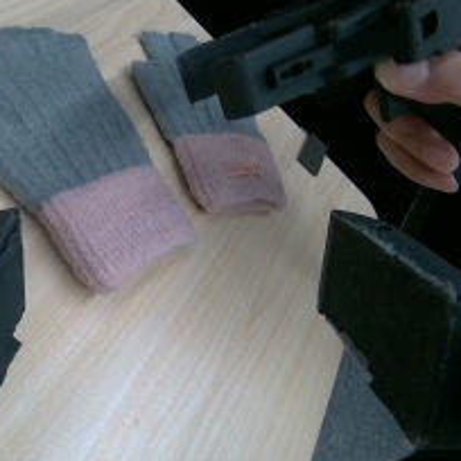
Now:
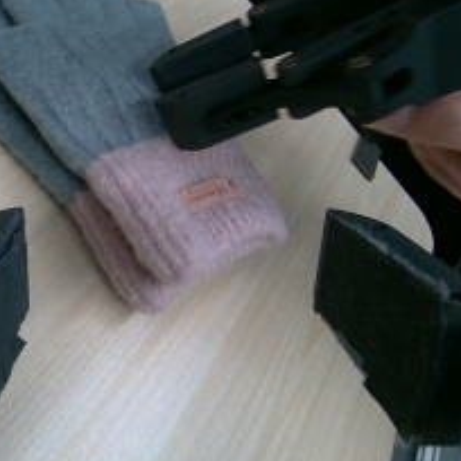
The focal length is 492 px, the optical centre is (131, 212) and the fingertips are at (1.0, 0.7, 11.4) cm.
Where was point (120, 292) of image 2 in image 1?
[81, 279]
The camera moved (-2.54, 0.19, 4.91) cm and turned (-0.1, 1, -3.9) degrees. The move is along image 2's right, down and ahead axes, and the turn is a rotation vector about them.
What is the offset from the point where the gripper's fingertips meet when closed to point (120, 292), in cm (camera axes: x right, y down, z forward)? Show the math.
In image 1: (81, 279)
Lens distortion: small
With the camera's turn undone = (81, 279) rotated by (0.1, -1, 3.9) degrees = (68, 274)
Shift in x = 68 - 120 = -52 px
Pixels from centre = 68 - 131 = -63 px
Depth = (focal length * move right - pixels from centre * move ahead) / shift = (492 * (-2.54) - (-63) * 4.91) / (-52) = (-1249.68 - (-309.33)) / (-52) = -940.35 / (-52) = 18.1 cm
Right of the camera = (x - centre x) * depth / focal length = (120 - 131) * 18.1 / 492 = -0.4 cm
Down from the camera = (y - centre y) * depth / focal length = (292 - 212) * 18.1 / 492 = 2.9 cm
From the fingertips = (right, down, depth) - fingertips = (-0.4, 2.9, 18.1) - (1.0, 0.7, 11.4) = (-1.4, 2.2, 6.7) cm
Would closing now pinch that exact spot? no
